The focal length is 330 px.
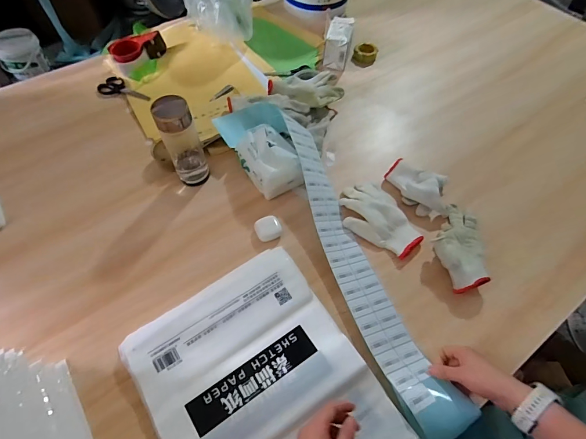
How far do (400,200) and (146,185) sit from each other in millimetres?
540

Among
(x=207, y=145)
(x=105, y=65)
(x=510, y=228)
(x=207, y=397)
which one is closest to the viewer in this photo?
(x=207, y=397)

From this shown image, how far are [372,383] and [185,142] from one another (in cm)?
52.4

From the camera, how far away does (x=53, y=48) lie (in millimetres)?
2113

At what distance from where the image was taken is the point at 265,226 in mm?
648

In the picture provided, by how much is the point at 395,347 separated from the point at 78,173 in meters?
0.736

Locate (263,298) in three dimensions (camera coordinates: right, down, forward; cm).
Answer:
(-5.1, 13.4, 56.5)

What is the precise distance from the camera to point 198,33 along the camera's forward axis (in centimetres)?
94.1

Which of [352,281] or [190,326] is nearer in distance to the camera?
[190,326]

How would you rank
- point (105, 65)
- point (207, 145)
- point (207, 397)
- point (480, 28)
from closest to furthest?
point (207, 397), point (207, 145), point (105, 65), point (480, 28)

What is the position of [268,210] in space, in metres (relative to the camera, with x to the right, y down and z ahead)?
(-0.050, -0.019, 0.686)

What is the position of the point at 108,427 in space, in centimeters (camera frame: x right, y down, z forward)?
(-26.8, 30.4, 48.5)

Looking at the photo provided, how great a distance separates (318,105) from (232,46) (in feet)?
1.020

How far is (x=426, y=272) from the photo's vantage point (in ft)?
2.023

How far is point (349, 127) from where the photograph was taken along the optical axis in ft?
2.790

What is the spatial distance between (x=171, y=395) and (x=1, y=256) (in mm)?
433

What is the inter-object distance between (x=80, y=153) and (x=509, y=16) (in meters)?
1.265

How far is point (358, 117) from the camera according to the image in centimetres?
86.5

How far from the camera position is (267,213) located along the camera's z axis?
0.683m

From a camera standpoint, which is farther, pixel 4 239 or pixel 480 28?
pixel 480 28

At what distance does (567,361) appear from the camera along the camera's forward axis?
36.70 inches

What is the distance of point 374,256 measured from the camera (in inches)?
25.16

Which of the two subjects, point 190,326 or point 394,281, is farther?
point 394,281
